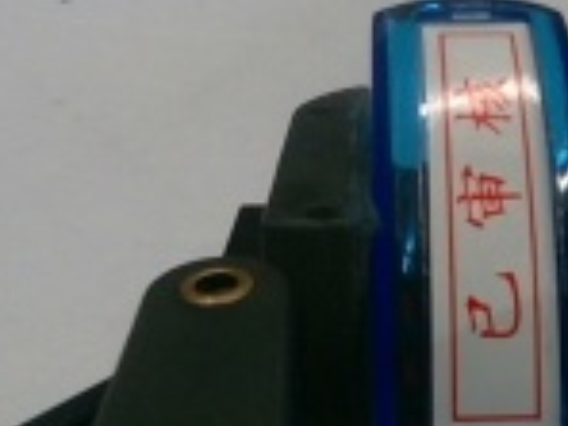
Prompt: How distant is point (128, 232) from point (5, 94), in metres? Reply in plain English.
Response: The direct distance between point (5, 94) and point (128, 232) works out to 0.07 m.

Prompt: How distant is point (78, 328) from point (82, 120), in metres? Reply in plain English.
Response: The direct distance between point (82, 120) and point (78, 328) works out to 0.08 m.

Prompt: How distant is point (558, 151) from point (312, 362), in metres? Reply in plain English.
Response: The direct distance between point (312, 362) and point (558, 151) works out to 0.04 m.

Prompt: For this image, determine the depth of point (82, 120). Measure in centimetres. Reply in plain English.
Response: Point (82, 120) is at a depth of 28 cm.

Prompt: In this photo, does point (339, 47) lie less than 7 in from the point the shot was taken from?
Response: Nope.

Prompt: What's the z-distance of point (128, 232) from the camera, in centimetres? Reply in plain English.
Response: The depth of point (128, 232) is 25 cm.

